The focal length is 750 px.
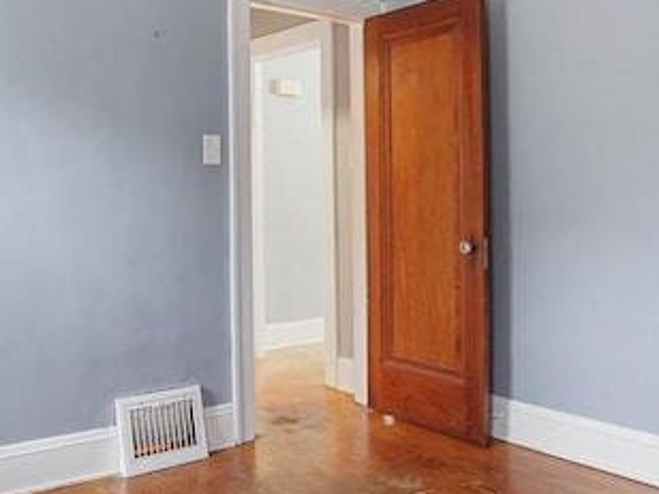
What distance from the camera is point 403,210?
12.3 feet

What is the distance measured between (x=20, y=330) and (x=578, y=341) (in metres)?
2.27

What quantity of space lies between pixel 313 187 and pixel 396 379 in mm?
2476

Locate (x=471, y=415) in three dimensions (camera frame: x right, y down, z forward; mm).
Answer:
(631, 751, 3438)

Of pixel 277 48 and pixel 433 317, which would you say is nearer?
pixel 433 317

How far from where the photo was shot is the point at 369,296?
3.99m

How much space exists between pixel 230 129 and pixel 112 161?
1.92ft

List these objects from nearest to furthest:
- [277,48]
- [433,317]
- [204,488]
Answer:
[204,488] < [433,317] < [277,48]

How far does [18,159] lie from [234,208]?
3.20 ft

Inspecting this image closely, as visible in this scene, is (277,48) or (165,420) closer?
(165,420)

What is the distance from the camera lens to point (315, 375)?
486cm

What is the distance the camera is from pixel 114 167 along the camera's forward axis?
3.01 metres

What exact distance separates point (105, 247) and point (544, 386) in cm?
199

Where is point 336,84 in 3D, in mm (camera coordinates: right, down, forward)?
(40, -945, 4303)

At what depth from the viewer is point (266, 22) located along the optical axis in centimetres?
483

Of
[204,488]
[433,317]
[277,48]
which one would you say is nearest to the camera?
[204,488]

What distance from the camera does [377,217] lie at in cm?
389

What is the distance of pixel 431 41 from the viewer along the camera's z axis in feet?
11.7

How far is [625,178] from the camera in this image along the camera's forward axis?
3069 mm

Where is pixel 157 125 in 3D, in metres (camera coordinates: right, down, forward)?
(-0.73, -0.52, 3.13)

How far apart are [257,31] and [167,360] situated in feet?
8.44

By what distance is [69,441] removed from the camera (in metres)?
2.93
